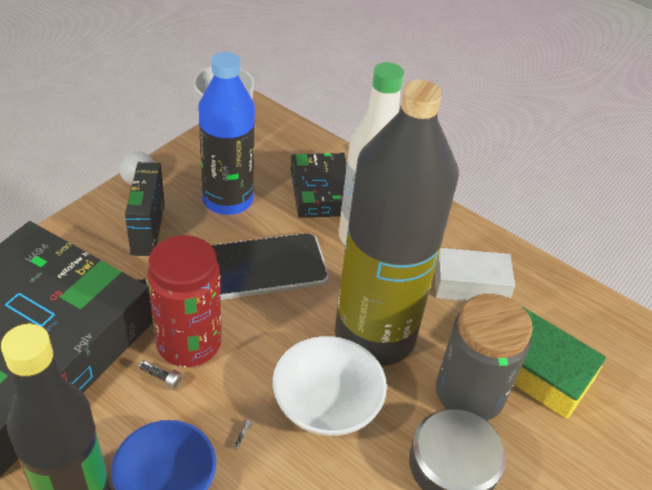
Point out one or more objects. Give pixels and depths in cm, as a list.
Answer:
- box (145,208): 85.5 cm
- bottle (226,138): 86.7 cm
- sponge (557,367): 78.5 cm

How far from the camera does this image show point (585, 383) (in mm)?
775

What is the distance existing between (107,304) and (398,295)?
282 millimetres

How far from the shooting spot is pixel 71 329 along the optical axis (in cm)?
75.0

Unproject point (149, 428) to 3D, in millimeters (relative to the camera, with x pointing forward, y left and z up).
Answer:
(723, 160, -166)

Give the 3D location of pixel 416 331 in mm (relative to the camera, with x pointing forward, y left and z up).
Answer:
(807, -91, -88)

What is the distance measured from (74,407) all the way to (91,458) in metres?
0.061

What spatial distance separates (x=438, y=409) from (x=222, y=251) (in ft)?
0.975

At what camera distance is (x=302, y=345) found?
79.3cm

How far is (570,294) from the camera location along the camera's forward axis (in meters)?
0.906

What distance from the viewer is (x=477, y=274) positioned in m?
0.873

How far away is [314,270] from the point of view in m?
0.890

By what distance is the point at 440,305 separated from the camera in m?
0.879

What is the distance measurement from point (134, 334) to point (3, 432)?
0.168m

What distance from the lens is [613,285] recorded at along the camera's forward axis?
2056mm
